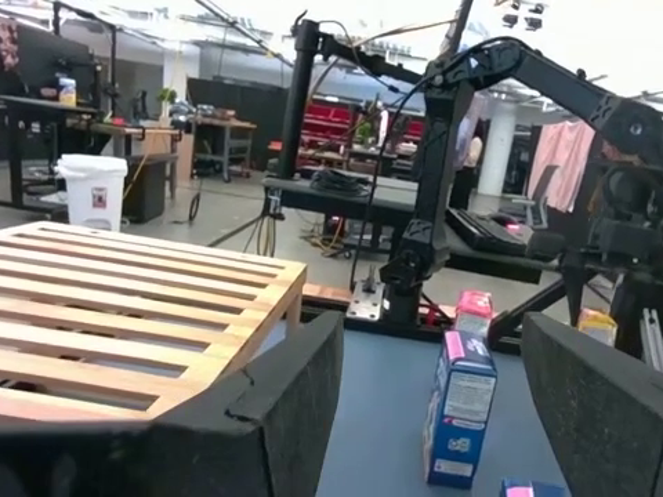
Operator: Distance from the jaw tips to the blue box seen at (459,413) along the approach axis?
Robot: 8.4in.
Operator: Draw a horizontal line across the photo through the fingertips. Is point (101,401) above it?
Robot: No.
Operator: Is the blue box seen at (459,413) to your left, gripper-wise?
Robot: No.
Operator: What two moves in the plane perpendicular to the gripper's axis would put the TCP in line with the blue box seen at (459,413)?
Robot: 1.8in right, 8.0in down.
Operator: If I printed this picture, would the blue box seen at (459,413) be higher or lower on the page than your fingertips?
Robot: Lower.
